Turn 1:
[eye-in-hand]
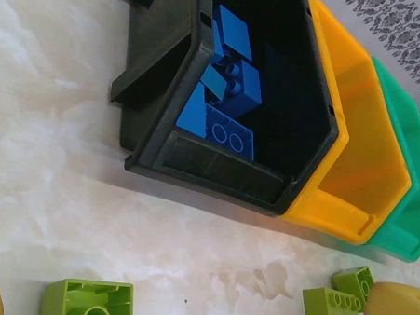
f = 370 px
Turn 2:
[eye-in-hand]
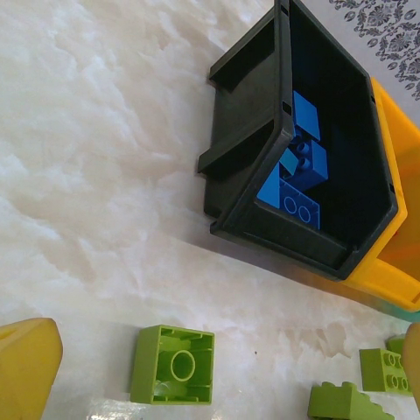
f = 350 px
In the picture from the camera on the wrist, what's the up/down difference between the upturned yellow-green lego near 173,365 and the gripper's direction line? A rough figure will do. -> down by 6 cm
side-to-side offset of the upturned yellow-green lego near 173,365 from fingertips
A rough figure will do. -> left by 3 cm
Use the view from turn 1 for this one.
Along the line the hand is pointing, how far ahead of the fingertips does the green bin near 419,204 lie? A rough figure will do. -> 26 cm
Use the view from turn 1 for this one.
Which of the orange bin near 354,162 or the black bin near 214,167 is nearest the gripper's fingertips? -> the black bin
